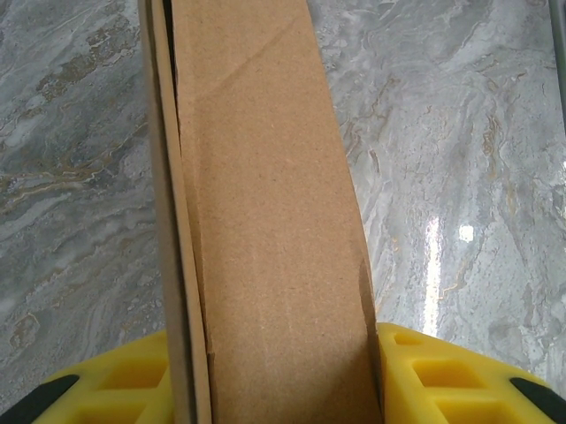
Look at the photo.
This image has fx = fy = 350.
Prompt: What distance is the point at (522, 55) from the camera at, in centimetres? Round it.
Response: About 40 cm.

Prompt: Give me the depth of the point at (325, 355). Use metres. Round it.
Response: About 0.08 m.

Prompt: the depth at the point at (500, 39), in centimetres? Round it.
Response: About 40 cm.

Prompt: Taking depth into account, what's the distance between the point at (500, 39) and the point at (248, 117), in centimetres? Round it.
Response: About 45 cm.

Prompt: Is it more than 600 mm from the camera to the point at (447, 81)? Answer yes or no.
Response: No.

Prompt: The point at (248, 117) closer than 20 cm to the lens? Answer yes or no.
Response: Yes.

